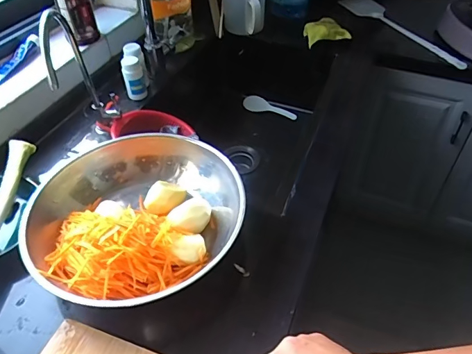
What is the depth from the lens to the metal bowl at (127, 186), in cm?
60.6
